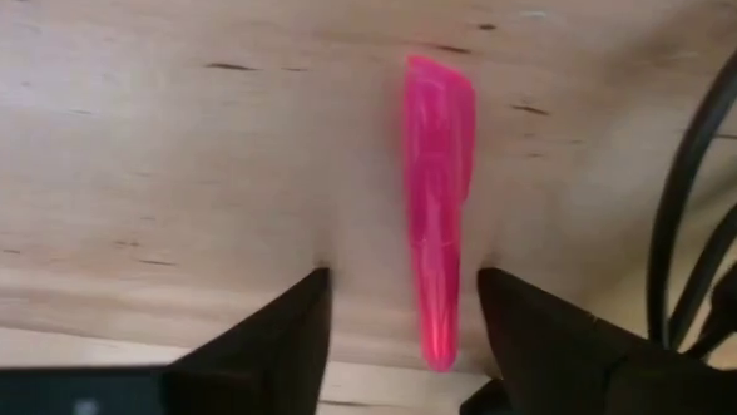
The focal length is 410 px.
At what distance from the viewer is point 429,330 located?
0.348 feet

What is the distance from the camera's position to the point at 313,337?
3.25 inches

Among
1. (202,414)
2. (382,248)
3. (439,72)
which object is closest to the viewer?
(202,414)

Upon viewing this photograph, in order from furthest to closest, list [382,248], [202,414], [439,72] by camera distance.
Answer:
[382,248] → [439,72] → [202,414]

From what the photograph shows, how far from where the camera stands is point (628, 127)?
0.262 ft

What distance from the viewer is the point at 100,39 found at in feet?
0.232

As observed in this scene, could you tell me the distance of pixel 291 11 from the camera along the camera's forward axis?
0.069 meters

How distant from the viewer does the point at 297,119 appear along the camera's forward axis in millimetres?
79

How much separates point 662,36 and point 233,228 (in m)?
0.093

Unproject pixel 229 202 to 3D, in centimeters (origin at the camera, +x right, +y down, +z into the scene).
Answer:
(-3.0, -0.1, 8.9)

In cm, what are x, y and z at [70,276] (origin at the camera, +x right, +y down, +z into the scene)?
(-7.4, 1.7, 10.1)

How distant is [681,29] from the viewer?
0.070 metres

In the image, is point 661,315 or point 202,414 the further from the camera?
point 661,315

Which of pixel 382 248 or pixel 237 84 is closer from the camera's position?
pixel 237 84

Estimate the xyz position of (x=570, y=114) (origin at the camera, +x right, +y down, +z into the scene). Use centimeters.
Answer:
(3.9, -1.8, 7.9)

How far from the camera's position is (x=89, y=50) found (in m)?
0.072

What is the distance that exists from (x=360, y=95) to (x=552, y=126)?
38mm

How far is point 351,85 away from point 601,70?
0.046 metres

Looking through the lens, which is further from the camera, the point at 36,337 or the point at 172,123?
the point at 36,337

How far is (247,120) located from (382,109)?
26 millimetres

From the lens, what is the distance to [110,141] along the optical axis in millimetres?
81

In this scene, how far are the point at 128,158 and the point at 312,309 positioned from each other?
48 mm

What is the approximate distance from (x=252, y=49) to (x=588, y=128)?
6.6 centimetres
